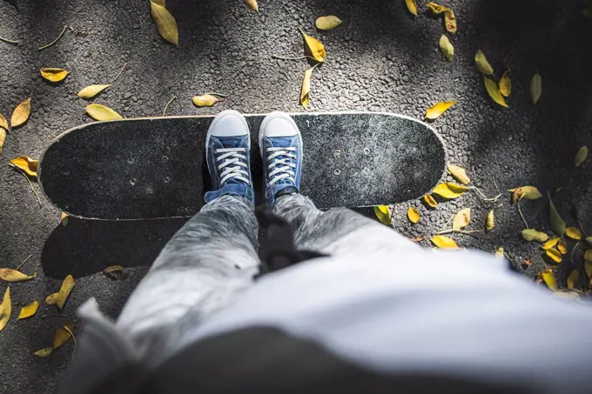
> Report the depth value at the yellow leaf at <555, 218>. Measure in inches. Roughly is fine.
It's about 48 in away.
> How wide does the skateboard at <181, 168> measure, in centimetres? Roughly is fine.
I'd say 17 cm.
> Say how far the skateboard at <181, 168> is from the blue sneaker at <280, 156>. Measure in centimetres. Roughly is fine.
Close to 20 cm.
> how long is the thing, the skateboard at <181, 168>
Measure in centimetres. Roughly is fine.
Best guess, 80 cm.
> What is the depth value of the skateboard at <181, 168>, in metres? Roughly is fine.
1.13 m, roughly.
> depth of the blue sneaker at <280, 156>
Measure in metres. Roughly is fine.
It's 1.14 m away.
